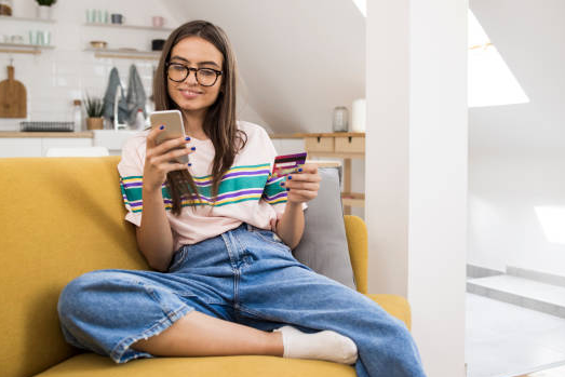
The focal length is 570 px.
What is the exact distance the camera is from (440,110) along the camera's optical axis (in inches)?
75.7

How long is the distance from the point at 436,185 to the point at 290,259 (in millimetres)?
679

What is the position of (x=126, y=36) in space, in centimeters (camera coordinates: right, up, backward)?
(-148, 145, -537)

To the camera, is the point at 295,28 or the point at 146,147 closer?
the point at 146,147

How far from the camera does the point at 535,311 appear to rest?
3.12 meters

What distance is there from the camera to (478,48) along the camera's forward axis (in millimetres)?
3778

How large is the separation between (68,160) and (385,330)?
2.92ft

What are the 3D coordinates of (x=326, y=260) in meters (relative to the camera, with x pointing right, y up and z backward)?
(0.13, -0.21, -1.69)

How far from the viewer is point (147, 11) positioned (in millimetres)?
5424

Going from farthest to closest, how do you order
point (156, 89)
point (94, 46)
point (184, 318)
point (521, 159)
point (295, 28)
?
point (94, 46) → point (295, 28) → point (521, 159) → point (156, 89) → point (184, 318)

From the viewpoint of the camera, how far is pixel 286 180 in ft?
4.83

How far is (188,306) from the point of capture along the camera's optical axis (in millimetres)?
1230

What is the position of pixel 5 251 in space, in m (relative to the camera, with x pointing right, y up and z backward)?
(-0.59, -0.13, -1.20)

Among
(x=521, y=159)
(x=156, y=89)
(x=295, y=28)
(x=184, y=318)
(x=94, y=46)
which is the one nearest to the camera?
(x=184, y=318)

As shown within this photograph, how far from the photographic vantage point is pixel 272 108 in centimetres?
538

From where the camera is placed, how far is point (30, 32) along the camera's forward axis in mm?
4865

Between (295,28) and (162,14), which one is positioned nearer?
(295,28)

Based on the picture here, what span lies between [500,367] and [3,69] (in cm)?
454

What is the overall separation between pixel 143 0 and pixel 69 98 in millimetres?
1181

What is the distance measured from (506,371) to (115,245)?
1656mm

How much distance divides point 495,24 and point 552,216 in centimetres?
124

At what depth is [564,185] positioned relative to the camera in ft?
10.9

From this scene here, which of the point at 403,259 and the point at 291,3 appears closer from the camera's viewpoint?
the point at 403,259
